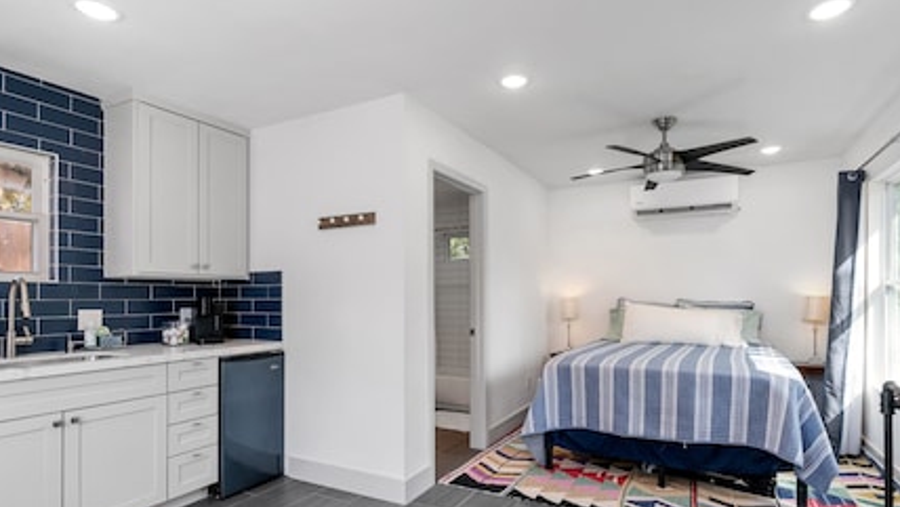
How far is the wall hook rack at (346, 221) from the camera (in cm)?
306.6
